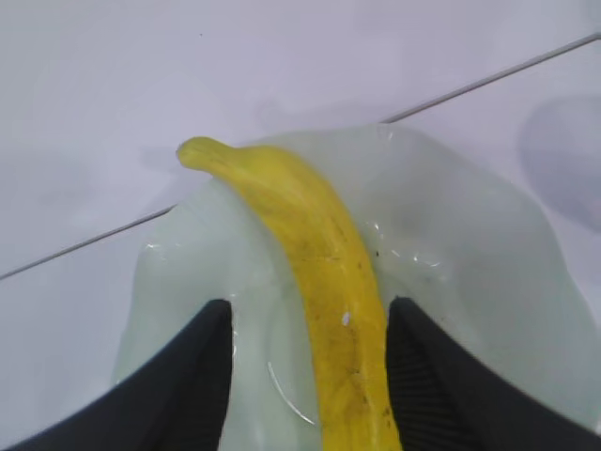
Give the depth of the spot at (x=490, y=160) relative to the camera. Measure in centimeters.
28 cm
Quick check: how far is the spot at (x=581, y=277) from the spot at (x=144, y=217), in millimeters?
257 mm
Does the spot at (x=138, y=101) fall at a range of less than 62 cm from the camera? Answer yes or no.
yes
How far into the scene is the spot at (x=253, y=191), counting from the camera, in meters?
0.22 m
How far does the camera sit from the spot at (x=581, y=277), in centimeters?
26 cm
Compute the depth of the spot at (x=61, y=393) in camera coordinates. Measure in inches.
10 in
